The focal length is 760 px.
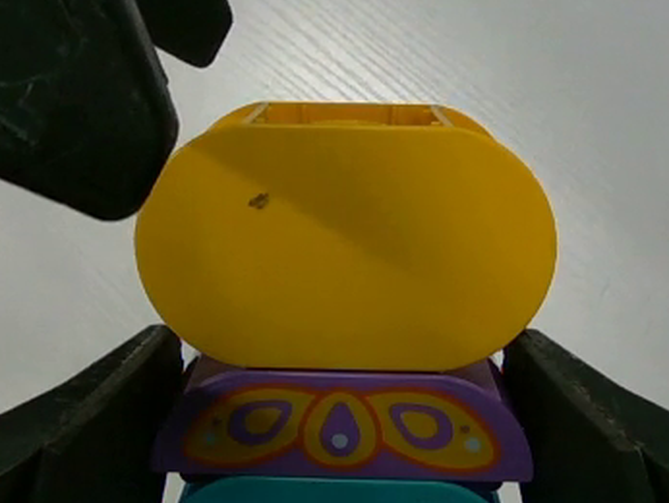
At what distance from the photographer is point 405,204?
0.361 feet

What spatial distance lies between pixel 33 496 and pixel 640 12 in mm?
327

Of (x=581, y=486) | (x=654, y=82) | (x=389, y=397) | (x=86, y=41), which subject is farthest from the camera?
(x=654, y=82)

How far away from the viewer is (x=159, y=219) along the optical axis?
0.11m

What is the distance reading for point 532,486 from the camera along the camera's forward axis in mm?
123

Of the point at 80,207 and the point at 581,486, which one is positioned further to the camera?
the point at 581,486

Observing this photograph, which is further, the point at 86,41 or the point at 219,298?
the point at 219,298

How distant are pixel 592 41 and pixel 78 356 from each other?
0.856 feet

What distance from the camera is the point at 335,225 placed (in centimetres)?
11.1

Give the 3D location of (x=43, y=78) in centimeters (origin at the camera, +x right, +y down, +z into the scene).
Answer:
(-2.6, -1.5, 6.7)

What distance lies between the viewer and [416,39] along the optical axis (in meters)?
0.34

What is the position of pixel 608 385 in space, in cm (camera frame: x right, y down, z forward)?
(3.9, 1.9, 10.8)

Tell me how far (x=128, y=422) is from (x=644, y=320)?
9.38 inches

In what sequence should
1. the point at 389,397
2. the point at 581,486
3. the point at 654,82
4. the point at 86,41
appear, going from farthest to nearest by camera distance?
the point at 654,82 > the point at 389,397 > the point at 581,486 > the point at 86,41

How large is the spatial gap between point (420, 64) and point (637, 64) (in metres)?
0.09

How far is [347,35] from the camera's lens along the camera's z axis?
34.7 centimetres

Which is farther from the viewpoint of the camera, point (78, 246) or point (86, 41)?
point (78, 246)

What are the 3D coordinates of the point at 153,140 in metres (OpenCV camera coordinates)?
(-0.017, -0.010, 0.071)

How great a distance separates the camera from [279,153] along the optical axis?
10.8 cm

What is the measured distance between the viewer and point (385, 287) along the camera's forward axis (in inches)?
4.50

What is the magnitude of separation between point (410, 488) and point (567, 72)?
0.834 ft

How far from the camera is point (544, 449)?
0.12 metres

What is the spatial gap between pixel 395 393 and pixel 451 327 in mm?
14
